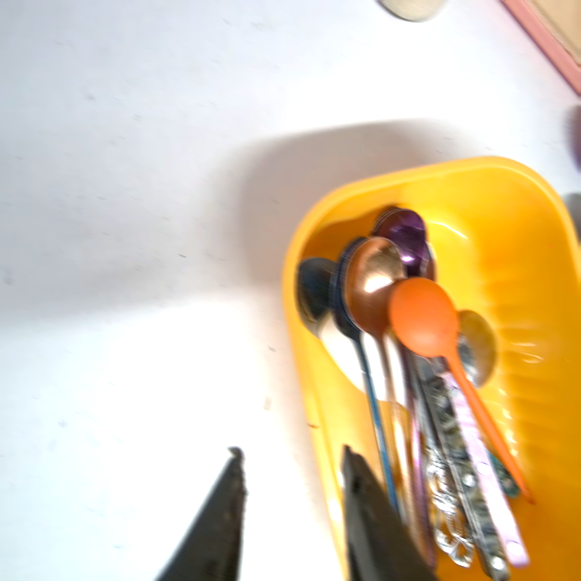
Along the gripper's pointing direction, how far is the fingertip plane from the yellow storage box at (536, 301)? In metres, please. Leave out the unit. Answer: 0.112
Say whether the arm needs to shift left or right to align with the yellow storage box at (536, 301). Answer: right
